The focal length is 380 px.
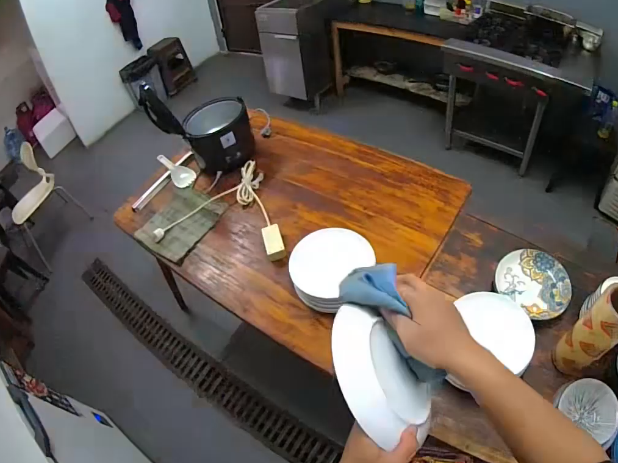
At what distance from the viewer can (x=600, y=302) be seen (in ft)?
1.849

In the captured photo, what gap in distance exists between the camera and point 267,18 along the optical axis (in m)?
2.323

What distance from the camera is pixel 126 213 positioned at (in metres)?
1.443

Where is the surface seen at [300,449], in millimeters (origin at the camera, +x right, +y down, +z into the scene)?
(-80, 930, 1435)

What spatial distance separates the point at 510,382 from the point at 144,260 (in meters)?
2.230

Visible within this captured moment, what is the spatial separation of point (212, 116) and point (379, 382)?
4.104 ft

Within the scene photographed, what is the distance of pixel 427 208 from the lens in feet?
3.921

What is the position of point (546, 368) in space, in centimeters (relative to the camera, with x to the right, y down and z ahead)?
(58.8, 34.7, 76.4)

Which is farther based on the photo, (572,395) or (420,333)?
(572,395)

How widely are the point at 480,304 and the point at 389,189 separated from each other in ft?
1.991

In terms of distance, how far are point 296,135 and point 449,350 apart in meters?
1.305

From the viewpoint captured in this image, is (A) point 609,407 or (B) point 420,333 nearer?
(B) point 420,333

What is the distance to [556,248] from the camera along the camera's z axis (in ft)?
3.345

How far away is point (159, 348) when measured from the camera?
6.242ft

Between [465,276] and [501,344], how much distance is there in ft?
0.997

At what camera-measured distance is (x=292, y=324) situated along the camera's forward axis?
975mm

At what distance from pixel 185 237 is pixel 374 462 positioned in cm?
103.0

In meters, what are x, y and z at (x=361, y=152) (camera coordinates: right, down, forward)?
(0.197, -0.305, 1.427)

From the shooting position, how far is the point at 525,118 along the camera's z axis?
6.493ft

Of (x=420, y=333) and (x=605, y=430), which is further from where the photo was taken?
(x=605, y=430)

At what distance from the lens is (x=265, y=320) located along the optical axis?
39.88 inches
